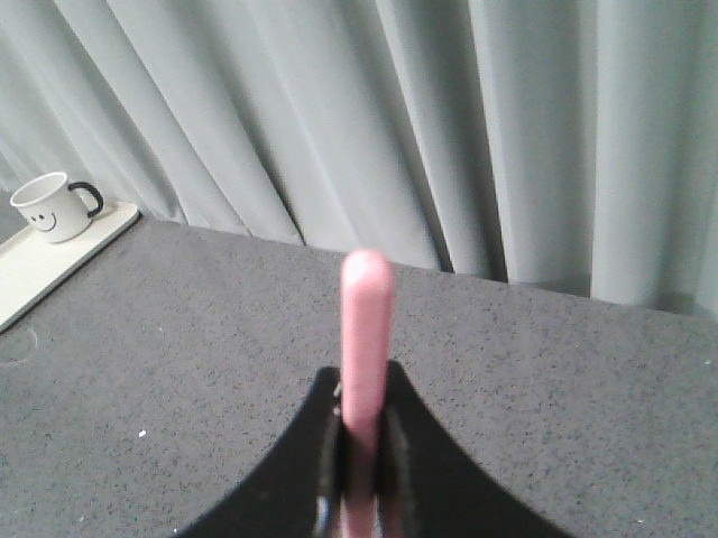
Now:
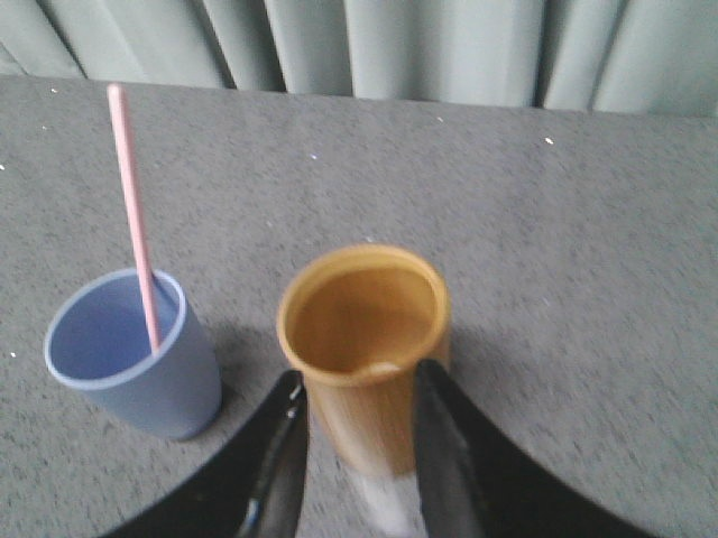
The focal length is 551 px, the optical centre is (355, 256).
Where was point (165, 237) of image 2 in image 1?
hidden
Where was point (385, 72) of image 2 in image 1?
[639, 279]
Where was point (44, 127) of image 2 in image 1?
[267, 299]
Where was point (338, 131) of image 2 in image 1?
[580, 345]
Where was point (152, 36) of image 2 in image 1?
[377, 222]
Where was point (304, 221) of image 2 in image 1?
[551, 473]
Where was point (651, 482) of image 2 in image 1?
out of view
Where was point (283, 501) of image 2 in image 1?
on the gripper
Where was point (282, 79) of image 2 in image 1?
[504, 264]
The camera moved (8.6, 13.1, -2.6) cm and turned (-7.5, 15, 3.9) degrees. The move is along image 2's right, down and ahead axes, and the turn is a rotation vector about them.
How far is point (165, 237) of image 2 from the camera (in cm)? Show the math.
In image 1: hidden, so can't triangulate
Estimated depth ≈ 50.0 cm
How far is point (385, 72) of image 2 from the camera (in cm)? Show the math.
In image 1: (639, 279)
Lens distortion: small
Without the rotation = (639, 279) rotated by (7.5, -15, -3.9) degrees = (474, 194)
Parallax in y = 194 − 72 = 122 px
Pixels from centre = 194 − 256 = -62 px
Depth = (focal length × move down − pixels from centre × move ahead) ÷ parallax = (551 × 13.1 − (-62) × (-2.6)) ÷ 122 = (7218.1 − 161.2) ÷ 122 = 7056.9 ÷ 122 = 57.8 cm
